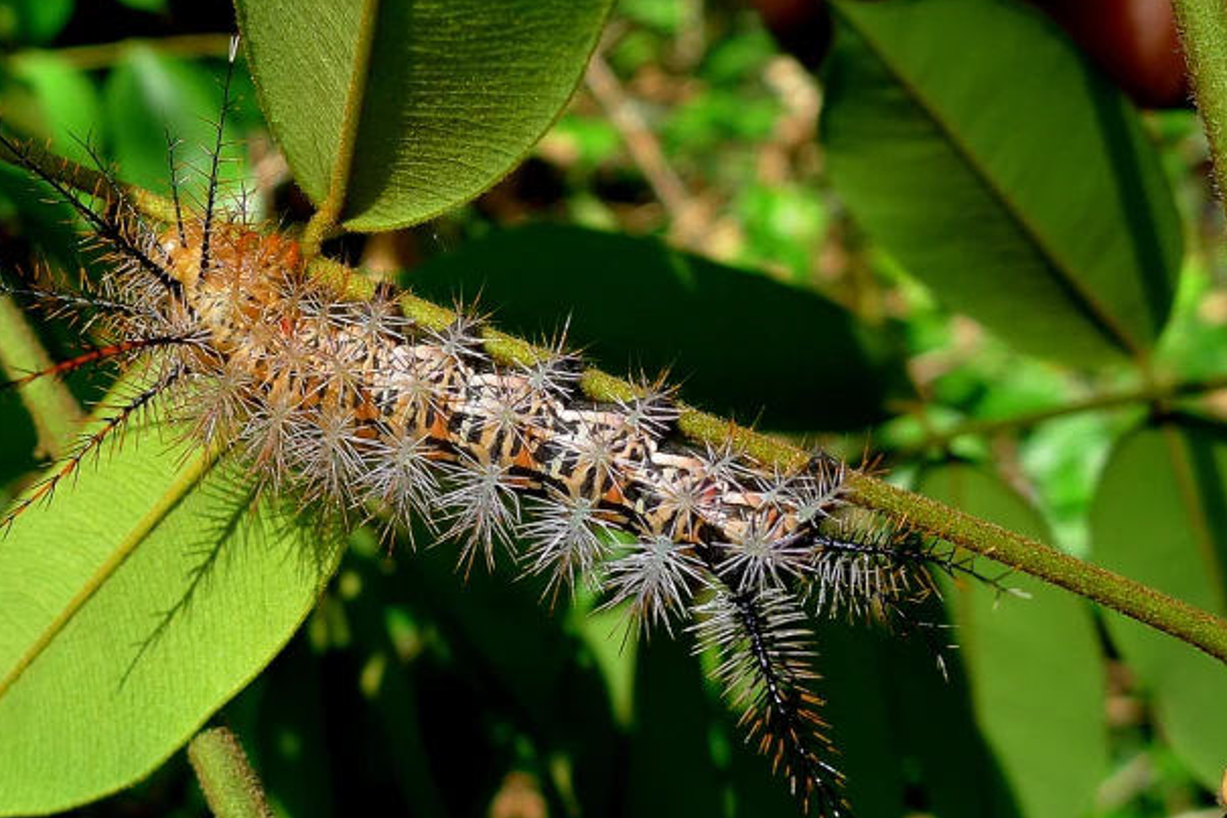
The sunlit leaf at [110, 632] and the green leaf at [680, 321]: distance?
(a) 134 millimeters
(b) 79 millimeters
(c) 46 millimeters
c
